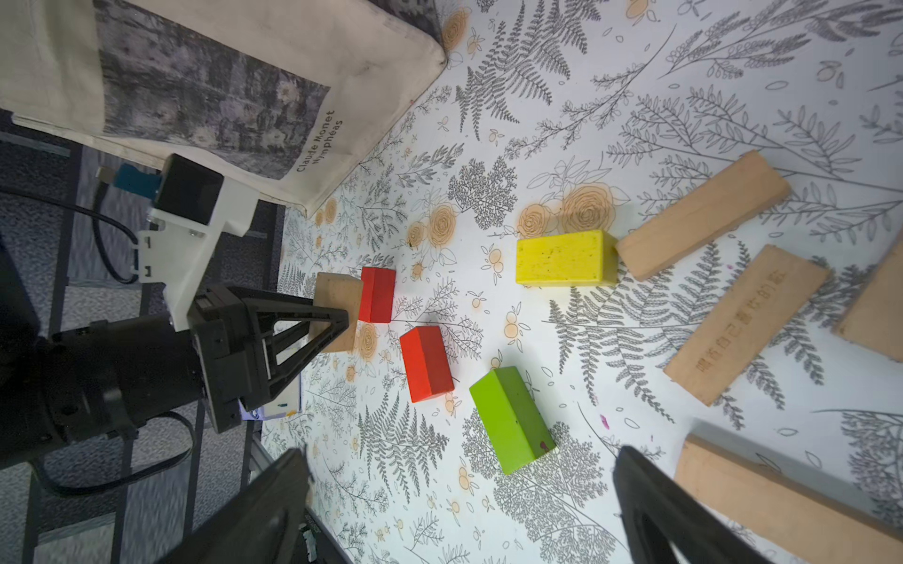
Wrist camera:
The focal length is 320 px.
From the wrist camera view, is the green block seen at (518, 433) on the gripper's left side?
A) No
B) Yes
A)
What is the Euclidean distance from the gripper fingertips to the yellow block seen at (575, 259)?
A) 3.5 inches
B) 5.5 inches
B)
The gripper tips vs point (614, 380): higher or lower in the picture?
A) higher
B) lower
B)
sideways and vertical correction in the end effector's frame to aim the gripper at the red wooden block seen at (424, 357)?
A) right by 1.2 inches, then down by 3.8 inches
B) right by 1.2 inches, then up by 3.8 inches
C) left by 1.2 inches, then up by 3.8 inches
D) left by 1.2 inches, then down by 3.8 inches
D)
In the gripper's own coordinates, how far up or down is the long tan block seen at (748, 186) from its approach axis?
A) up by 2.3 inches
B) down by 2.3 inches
A)
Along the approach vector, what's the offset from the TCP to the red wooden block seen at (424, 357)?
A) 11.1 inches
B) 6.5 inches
B)
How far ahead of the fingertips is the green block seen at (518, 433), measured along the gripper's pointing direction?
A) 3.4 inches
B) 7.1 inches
A)
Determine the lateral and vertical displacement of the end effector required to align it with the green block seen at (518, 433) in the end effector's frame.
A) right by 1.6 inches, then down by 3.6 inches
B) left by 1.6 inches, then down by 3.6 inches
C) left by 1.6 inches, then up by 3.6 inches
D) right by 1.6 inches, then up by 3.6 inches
A)
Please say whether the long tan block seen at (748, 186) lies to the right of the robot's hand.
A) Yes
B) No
A)
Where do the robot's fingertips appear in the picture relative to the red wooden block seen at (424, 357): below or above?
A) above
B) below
B)
